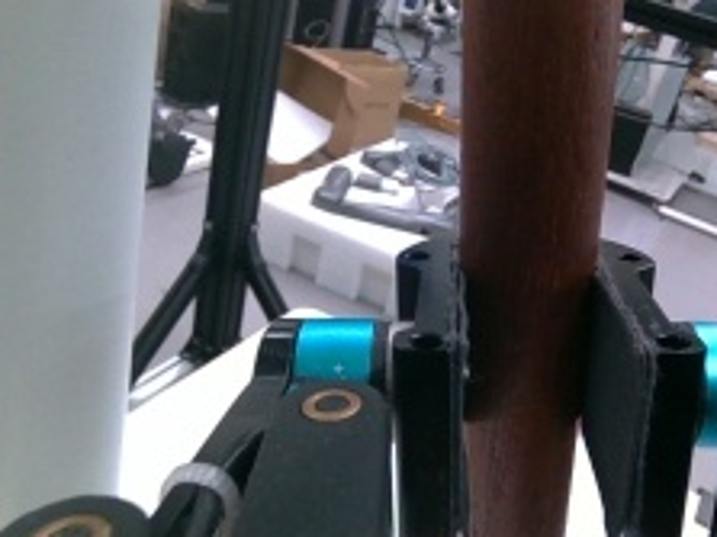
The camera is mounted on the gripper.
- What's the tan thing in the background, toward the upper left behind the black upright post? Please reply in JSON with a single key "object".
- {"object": "open cardboard box"}
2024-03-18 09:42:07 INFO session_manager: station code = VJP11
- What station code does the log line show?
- The station code in the log line is VJP11.
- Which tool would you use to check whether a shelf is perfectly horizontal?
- A spirit level
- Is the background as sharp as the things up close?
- No, the background looks softer and blurrier than the parts near the camera.
- how much deeper in the frame is the point at (635, 204) than the point at (110, 291)
Give it in centimeters.
- 317 centimeters
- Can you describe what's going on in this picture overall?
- A black gripper with bright blue parts has its jaws on either side of a reddish-brown wooden rod. A smooth pale column stands on the left, and behind everything is a cluttered indoor workspace with a black frame, a cardboard box and assorted equipment.
